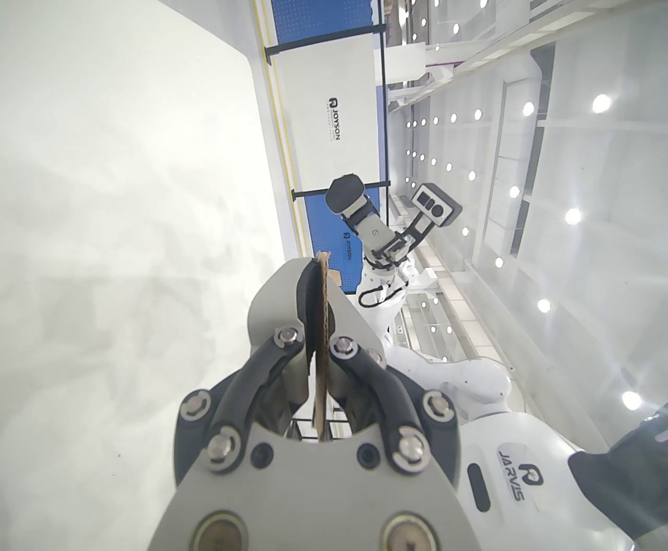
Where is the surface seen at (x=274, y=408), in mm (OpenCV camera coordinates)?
(-14, 41, 80)

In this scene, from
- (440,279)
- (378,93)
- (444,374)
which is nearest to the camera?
(444,374)

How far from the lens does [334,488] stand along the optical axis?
0.05 metres

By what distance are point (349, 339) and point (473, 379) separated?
0.62 metres

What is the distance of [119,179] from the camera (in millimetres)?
230

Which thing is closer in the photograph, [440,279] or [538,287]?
[538,287]

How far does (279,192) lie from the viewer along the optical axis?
2.68 meters

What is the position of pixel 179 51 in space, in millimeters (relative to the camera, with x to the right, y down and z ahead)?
(-187, -306, 311)

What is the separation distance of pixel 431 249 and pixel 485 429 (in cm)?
687.3

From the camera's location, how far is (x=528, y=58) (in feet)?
11.25

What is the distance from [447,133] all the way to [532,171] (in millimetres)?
2467

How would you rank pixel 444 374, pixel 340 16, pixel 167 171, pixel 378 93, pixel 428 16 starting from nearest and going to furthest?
1. pixel 167 171
2. pixel 444 374
3. pixel 340 16
4. pixel 378 93
5. pixel 428 16

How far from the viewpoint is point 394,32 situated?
3.85 m

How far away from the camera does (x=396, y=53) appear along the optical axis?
3.63 metres

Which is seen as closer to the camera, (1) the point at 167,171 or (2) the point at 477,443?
(1) the point at 167,171

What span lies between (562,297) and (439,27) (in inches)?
196.50

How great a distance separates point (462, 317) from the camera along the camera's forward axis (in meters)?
5.27

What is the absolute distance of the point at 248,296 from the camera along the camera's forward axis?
1.679 feet

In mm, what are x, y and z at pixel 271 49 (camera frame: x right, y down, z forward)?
(-470, -2286, 2352)

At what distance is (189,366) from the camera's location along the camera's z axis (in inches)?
12.81

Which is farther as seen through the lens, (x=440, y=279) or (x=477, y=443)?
(x=440, y=279)

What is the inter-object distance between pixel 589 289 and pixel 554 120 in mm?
2420

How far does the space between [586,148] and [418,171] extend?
150.12 inches
